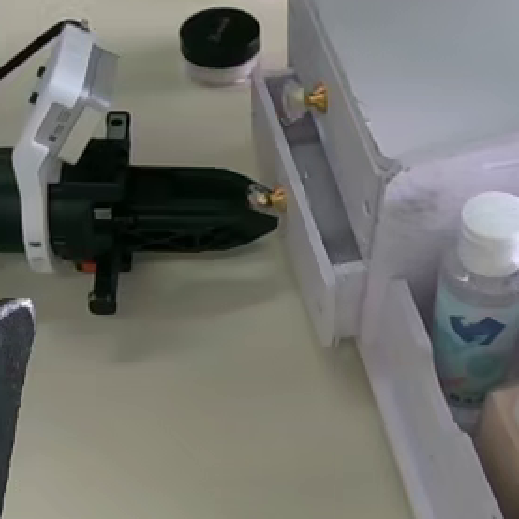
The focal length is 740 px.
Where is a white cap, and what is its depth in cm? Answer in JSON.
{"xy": [497, 220], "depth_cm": 24.0}
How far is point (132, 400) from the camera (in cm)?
33.1
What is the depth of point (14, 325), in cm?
9.1
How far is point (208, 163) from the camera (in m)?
0.426
